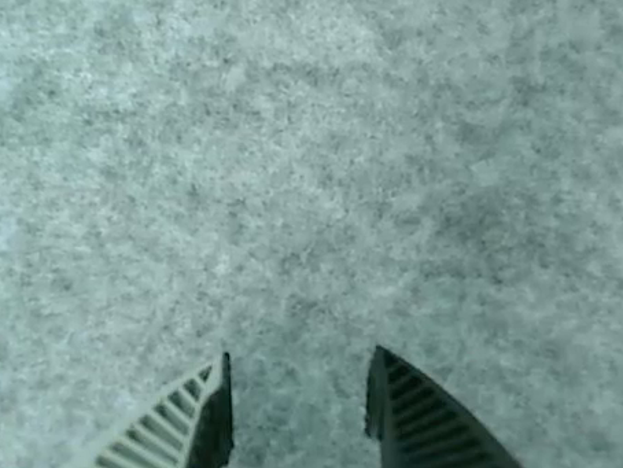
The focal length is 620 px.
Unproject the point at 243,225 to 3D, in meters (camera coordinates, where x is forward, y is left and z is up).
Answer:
(0.151, 0.017, 0.002)

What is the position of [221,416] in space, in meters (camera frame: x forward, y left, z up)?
(0.113, 0.016, -0.033)

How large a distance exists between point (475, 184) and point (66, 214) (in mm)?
100

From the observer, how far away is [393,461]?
9.1cm

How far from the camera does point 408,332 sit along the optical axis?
6.11 inches

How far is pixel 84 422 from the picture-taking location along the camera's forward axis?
5.78 inches

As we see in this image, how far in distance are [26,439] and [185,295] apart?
51 mm

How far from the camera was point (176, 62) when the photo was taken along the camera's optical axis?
14.8cm

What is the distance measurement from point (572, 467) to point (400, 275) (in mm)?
64

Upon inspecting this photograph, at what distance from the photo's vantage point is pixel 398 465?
88mm

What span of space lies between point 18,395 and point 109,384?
2.1 cm

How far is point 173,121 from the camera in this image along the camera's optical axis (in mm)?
148

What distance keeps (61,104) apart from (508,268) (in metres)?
0.115

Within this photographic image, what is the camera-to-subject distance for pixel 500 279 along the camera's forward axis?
157 millimetres

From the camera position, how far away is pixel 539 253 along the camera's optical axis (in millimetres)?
157

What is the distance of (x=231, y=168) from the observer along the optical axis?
0.493 ft

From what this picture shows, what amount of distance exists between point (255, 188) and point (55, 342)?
61mm

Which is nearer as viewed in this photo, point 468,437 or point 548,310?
point 468,437

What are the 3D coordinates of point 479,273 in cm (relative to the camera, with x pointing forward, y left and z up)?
(15.7, -4.2, -1.0)

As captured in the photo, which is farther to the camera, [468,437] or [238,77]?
[238,77]

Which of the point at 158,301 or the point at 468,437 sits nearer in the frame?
the point at 468,437
